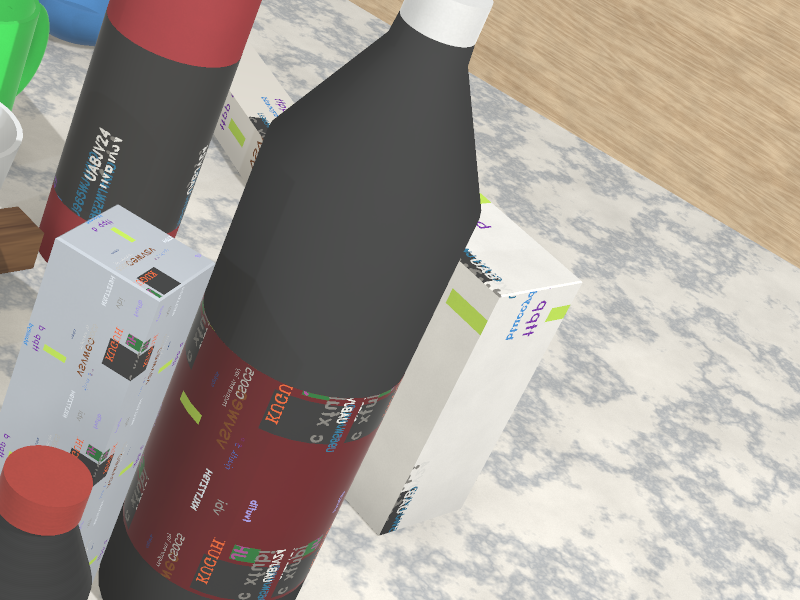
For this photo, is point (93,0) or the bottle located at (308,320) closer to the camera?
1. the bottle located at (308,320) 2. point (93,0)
1
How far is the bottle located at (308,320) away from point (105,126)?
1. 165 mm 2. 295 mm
2
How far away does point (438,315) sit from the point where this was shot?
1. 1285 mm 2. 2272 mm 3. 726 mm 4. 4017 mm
3
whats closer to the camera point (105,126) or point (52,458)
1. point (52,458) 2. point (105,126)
1
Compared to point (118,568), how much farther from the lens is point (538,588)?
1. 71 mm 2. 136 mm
2
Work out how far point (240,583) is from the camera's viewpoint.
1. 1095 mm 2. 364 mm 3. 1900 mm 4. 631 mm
4
